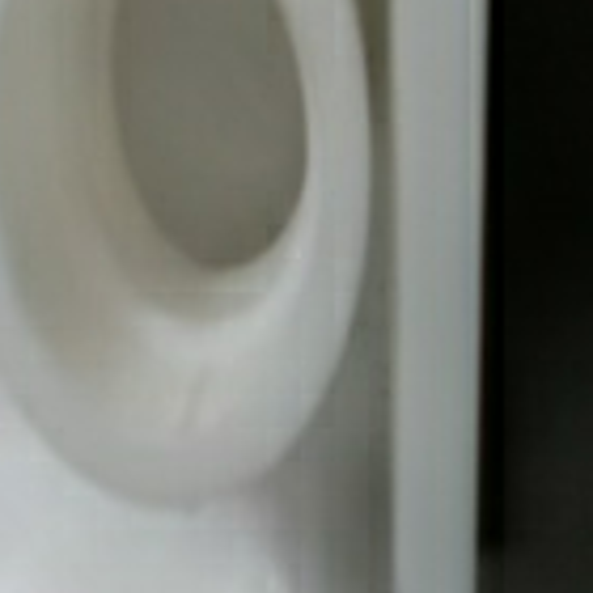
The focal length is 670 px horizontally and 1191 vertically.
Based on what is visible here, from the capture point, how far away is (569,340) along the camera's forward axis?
0.088 meters

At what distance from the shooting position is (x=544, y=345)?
0.088 m

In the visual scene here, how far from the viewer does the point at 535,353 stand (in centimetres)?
8.8

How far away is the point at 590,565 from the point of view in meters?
0.093

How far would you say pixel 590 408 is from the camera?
89 mm

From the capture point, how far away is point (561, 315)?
0.286ft

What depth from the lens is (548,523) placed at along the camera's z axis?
0.303 feet
